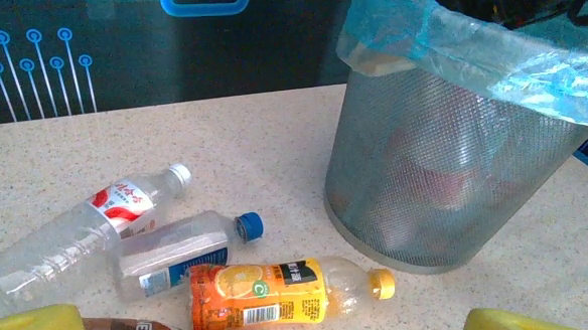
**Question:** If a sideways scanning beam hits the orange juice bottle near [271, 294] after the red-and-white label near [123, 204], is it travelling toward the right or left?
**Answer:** Right

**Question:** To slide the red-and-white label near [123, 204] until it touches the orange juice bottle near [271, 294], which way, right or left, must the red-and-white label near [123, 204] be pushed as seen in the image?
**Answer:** Right

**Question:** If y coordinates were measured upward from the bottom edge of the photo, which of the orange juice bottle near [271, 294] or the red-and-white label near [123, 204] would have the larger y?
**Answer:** The red-and-white label

